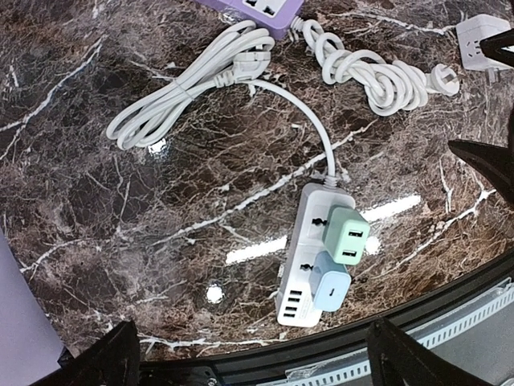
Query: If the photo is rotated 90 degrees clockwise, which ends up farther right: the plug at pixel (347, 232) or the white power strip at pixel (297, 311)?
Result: The plug
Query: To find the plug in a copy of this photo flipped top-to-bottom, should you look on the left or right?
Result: Right
